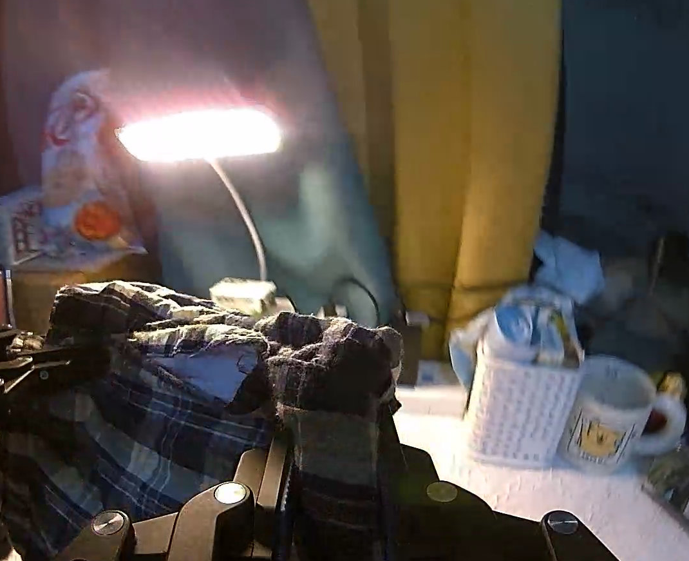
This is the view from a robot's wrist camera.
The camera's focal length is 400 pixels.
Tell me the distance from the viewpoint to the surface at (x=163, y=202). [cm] Approximately 47.5 cm.
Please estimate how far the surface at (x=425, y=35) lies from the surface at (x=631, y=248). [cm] Approximately 30.8 cm.
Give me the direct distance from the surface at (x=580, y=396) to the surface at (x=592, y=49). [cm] Approximately 36.3 cm.
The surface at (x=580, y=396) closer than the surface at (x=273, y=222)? Yep.
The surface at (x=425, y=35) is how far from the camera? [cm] Approximately 29.5 cm.
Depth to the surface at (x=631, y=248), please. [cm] Approximately 35.6 cm.
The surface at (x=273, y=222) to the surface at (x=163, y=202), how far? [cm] Approximately 17.8 cm.
